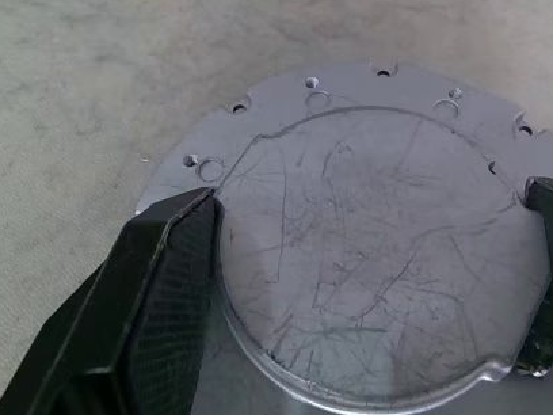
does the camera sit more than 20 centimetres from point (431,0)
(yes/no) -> no
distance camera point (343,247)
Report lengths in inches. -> About 3.8 inches from the camera.
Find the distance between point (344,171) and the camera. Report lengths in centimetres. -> Maybe 10.3 centimetres.
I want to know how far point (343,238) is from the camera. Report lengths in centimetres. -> The depth is 9.8 centimetres.
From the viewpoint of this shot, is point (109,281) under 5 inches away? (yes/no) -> yes
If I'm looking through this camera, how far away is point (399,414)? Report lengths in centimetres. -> Close to 8.4 centimetres.
